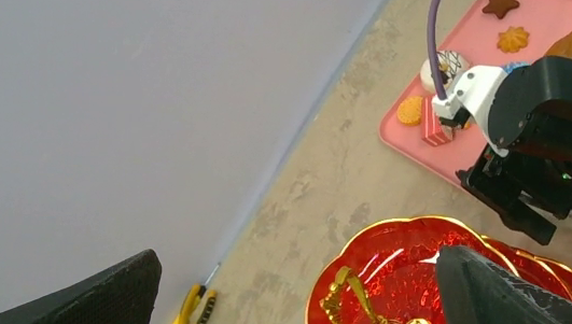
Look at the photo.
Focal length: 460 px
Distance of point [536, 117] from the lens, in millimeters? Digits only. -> 279
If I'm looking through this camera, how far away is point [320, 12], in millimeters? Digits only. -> 784
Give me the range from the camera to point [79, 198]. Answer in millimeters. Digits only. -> 637
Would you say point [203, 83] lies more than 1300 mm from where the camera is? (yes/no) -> No.
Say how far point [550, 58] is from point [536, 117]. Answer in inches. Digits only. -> 1.5
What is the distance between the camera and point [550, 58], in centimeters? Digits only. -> 27.8
